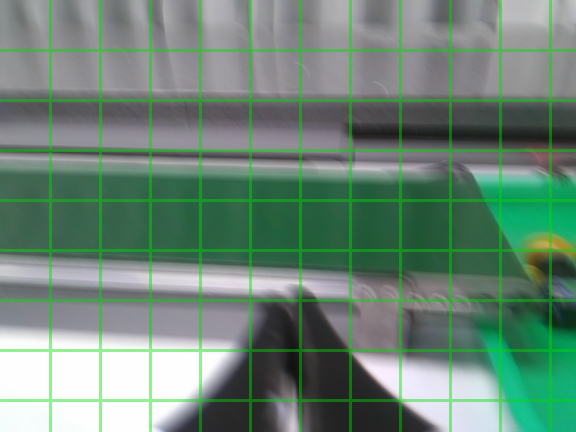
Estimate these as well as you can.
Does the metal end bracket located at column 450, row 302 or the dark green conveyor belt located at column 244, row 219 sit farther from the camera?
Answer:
The dark green conveyor belt
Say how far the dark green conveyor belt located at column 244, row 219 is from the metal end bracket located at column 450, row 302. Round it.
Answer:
16 centimetres
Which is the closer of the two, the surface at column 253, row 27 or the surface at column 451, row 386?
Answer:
The surface at column 451, row 386
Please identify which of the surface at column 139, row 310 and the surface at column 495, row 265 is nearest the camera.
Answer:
The surface at column 495, row 265
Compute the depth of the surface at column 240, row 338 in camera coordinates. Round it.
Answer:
34 centimetres
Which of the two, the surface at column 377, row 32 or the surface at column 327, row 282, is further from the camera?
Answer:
The surface at column 377, row 32
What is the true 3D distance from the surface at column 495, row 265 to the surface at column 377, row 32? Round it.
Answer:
86 centimetres
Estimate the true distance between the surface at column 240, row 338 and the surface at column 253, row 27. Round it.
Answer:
97 centimetres
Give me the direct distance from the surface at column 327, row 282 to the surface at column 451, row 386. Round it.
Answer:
11 centimetres
